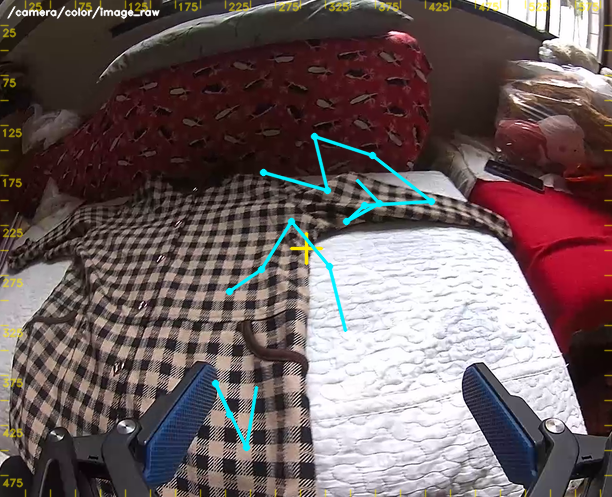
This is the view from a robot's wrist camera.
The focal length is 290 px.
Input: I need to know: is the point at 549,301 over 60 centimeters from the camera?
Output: No
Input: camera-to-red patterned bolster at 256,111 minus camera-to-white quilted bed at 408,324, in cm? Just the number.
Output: 26.5
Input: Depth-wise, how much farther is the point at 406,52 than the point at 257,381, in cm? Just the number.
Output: 25.2
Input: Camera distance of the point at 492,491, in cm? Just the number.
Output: 13.9
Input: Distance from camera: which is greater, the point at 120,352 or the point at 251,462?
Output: point at 120,352
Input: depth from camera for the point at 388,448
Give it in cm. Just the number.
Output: 18.6
